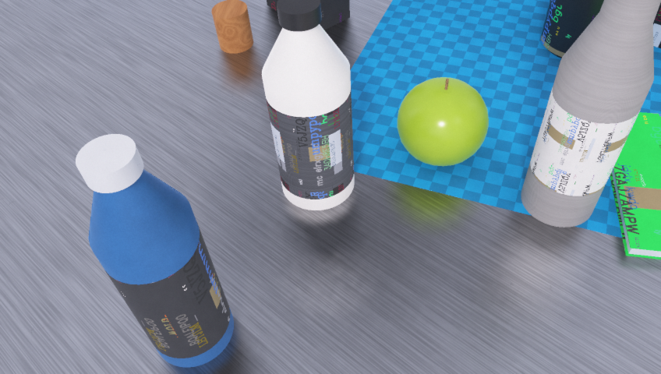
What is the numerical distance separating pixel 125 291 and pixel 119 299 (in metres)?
0.126

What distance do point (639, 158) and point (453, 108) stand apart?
180 mm

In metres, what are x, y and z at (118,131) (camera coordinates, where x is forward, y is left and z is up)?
(0.577, 0.222, 0.058)

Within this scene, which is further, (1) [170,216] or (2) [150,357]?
(2) [150,357]

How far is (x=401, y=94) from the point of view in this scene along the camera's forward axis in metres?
0.590

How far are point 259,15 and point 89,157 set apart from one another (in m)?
0.481

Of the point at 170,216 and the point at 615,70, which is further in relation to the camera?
the point at 615,70

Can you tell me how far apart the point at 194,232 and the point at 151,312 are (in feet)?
0.198

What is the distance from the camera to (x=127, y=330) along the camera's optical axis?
16.58 inches

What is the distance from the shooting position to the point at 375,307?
422mm

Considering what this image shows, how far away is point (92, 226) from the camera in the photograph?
304 mm

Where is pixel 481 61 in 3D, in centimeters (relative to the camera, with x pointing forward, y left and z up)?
(62.1, -16.9, 14.1)

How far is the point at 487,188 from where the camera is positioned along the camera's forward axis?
19.50 inches

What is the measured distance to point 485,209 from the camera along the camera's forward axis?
480mm

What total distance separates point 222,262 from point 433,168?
0.209 metres

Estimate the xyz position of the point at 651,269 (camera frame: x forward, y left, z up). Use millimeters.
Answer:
(431, -250, -64)

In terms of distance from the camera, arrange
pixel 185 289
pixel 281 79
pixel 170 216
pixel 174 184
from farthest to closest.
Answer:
pixel 174 184
pixel 281 79
pixel 185 289
pixel 170 216

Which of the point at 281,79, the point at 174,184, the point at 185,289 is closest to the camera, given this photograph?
the point at 185,289

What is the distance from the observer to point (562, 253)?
44.5 centimetres

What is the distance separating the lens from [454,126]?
46.2cm

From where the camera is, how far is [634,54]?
1.135 feet

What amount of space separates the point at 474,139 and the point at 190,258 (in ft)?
0.873
